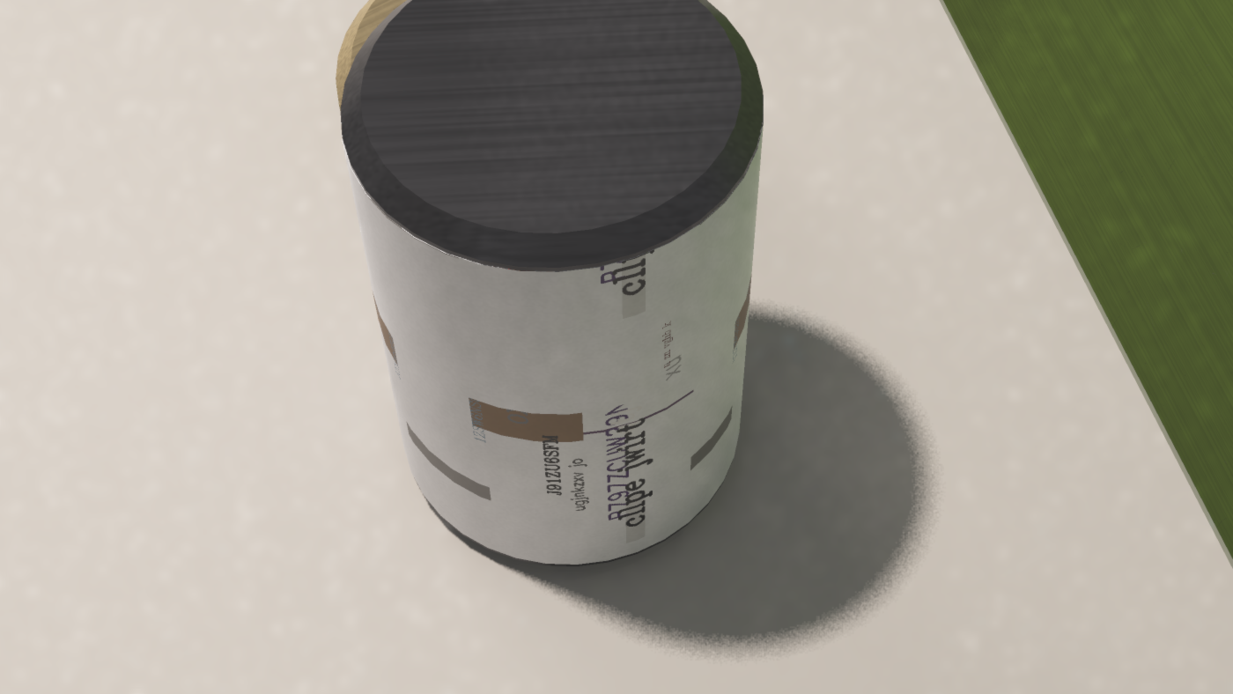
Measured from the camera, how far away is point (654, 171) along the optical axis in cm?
30.7

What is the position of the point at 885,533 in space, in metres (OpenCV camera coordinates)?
(0.057, 0.040, 0.392)

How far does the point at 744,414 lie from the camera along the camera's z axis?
0.410 meters

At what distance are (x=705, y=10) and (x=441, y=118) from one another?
5.2 centimetres

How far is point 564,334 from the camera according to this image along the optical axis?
0.316m

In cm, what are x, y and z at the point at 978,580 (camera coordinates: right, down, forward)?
(7.6, 4.9, 38.5)

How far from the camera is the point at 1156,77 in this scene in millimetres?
1117

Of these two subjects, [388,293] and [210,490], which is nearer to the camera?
[388,293]

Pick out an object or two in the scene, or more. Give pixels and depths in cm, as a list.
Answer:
- can (560, 260): 30.0 cm

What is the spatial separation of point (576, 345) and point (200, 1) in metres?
0.217

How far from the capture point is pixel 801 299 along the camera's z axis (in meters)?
0.428

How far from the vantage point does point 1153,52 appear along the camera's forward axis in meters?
1.114

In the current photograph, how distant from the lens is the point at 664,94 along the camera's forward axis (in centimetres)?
31.7

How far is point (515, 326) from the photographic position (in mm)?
315

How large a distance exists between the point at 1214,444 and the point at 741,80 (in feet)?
2.978

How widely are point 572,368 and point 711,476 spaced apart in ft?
0.226

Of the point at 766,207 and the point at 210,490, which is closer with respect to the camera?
the point at 210,490

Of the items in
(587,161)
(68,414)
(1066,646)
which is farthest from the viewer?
(68,414)
